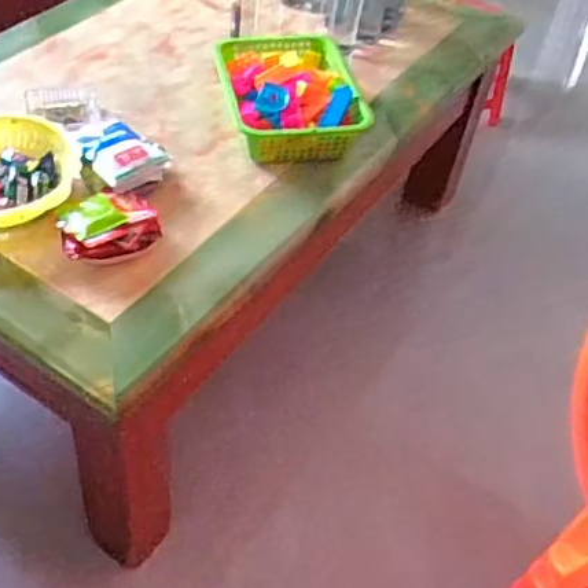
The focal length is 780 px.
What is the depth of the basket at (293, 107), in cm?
131.1
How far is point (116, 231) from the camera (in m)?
1.07
